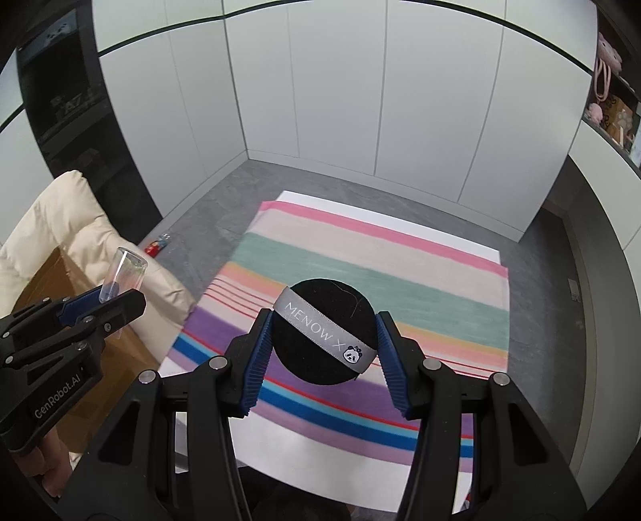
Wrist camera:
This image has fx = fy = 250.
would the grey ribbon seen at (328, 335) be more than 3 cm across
nope
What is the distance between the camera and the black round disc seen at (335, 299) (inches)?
Its depth is about 4.8 in.
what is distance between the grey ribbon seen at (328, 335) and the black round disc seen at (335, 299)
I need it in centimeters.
Just about 1.9 cm.
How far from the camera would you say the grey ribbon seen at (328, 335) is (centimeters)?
About 11.1 cm.
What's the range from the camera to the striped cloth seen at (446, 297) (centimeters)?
39.5 cm, roughly.
